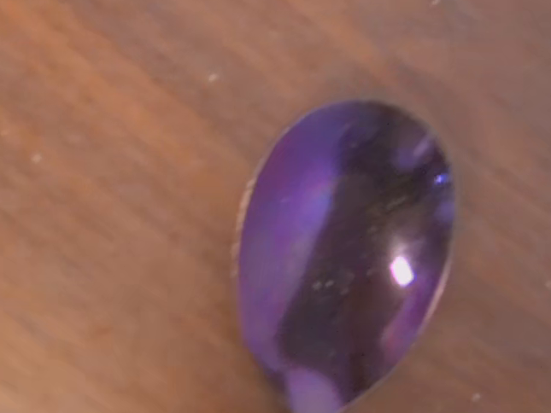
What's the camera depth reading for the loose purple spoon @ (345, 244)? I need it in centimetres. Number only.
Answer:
10.8
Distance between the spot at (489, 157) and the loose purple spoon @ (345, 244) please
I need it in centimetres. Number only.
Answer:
3.7
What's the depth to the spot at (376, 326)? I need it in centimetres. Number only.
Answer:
10.9
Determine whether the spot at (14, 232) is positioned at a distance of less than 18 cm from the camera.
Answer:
yes
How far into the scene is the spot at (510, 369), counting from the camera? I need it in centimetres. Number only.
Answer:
12.1
